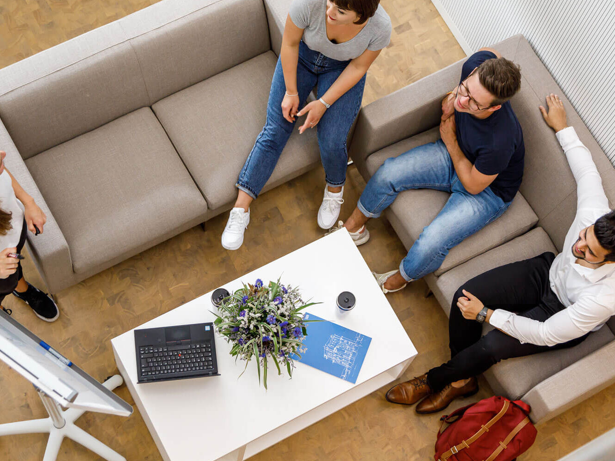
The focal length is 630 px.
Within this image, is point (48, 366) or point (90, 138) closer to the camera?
point (48, 366)

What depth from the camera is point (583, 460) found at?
759 mm

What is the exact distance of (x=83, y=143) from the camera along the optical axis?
2.57 m

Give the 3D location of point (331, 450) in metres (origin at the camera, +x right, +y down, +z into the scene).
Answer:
(0.10, 0.90, 2.57)

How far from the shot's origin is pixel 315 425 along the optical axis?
2601mm

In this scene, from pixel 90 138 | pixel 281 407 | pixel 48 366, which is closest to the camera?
pixel 48 366

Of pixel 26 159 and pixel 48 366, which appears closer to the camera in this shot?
pixel 48 366

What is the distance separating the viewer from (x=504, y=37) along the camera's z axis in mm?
2914

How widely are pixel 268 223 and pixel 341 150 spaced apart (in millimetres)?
543

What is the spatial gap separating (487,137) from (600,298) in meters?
0.69

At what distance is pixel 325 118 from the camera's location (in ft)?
8.32

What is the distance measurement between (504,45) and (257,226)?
4.40 feet

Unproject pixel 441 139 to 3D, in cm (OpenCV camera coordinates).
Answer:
(57, -38, 266)

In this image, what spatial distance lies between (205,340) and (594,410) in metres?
1.72

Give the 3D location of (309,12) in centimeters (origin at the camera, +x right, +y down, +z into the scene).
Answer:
(1, -79, 226)

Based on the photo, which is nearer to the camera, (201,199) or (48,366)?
(48,366)

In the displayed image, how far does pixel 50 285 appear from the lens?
239 cm

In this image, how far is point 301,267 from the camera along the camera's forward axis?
2388 mm

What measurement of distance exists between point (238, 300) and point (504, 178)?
3.87 ft

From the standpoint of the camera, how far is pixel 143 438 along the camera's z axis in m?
2.52

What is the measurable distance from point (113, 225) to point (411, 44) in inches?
72.0

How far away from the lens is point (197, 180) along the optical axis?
258 cm

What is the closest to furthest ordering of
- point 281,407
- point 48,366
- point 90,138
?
point 48,366
point 281,407
point 90,138
